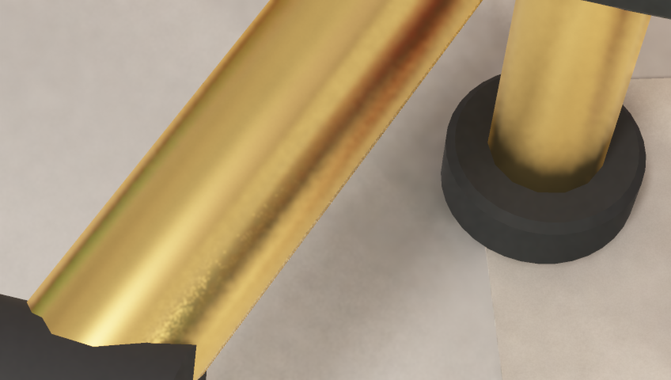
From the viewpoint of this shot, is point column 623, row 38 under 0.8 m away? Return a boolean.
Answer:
True
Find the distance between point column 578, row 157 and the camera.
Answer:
0.630 m
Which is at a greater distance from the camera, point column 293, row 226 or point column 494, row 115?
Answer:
Point column 494, row 115
